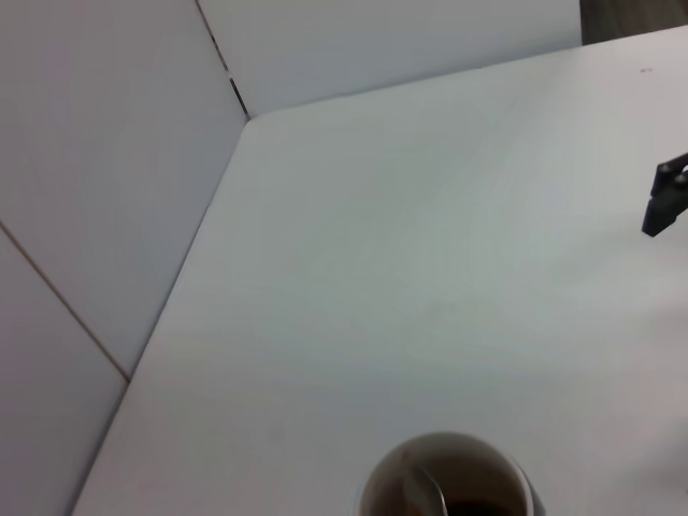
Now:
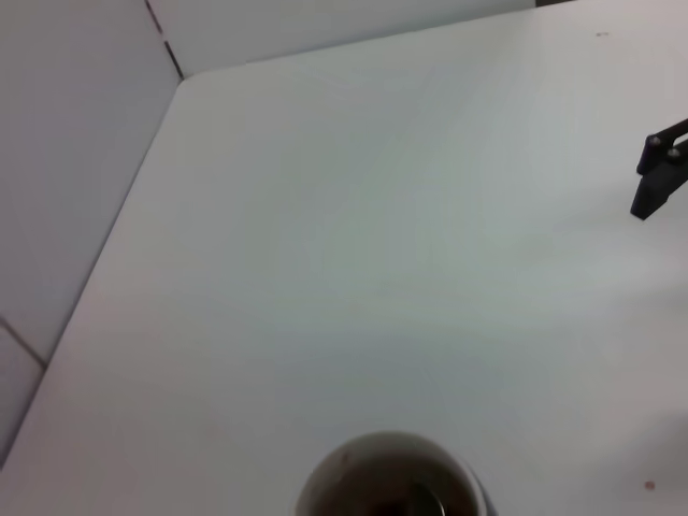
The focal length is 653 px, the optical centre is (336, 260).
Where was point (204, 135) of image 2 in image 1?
[269, 171]
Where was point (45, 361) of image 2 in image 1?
[128, 376]
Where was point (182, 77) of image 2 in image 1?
[248, 118]
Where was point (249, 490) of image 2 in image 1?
[315, 492]
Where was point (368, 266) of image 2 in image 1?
[422, 288]
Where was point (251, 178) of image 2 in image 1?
[312, 209]
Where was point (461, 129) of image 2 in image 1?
[510, 161]
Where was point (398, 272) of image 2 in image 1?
[451, 294]
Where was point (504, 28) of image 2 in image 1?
[551, 66]
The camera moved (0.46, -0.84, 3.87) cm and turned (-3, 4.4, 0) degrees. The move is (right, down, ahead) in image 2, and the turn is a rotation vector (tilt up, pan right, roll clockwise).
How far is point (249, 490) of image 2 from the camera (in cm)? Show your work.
Same point in image 1: (315, 492)
Lens distortion: small
With the camera's turn undone = (315, 492) rotated by (3, -4.4, 0) degrees = (265, 455)
Disparity in y = 455 − 490 = -35 px
Pixels from centre = 455 − 260 = 195 px
Depth = (focal length × move down − pixels from centre × move ahead) ÷ disparity = (653 × (-0.84) − 195 × 3.87) ÷ (-35) = (-548.52 − 754.65) ÷ (-35) = -1303.17 ÷ (-35) = 37.2 cm
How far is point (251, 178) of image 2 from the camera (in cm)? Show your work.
Same point in image 1: (312, 209)
Lens distortion: small
With the camera's turn undone = (312, 209) rotated by (3, -4.4, 0) degrees = (261, 174)
Disparity in x = 261 − 251 = 10 px
Pixels from centre = 261 − 336 = -75 px
Depth = (focal length × move right − pixels from centre × move ahead) ÷ disparity = (653 × 0.46 − (-75) × 3.87) ÷ 10 = (300.38 − (-290.25)) ÷ 10 = 590.63 ÷ 10 = 59.1 cm
